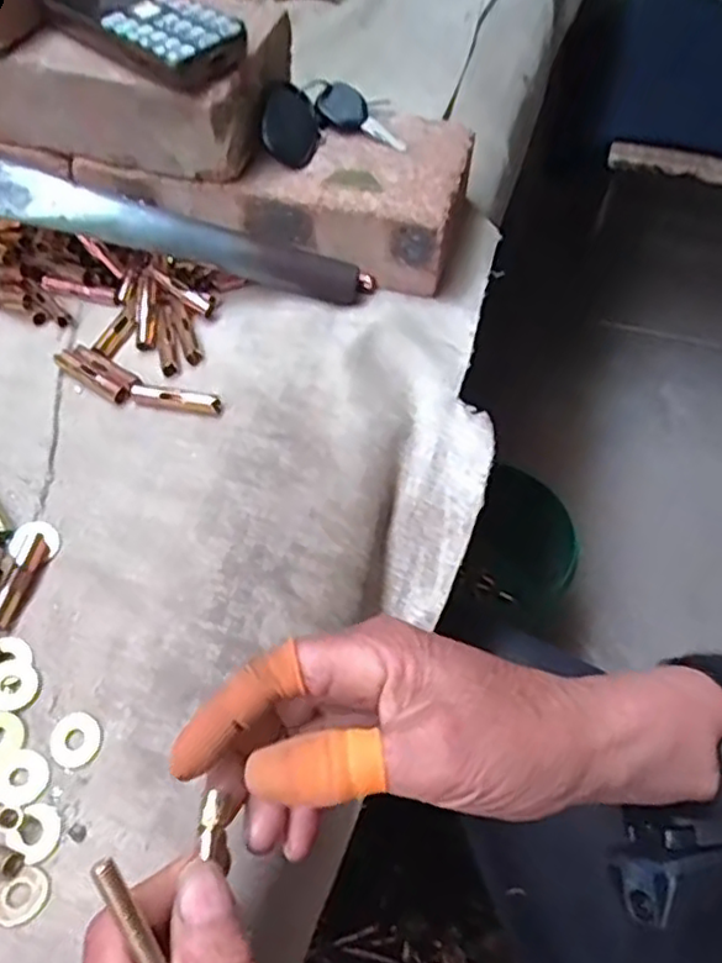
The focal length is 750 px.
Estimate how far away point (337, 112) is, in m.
0.429
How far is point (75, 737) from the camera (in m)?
0.304
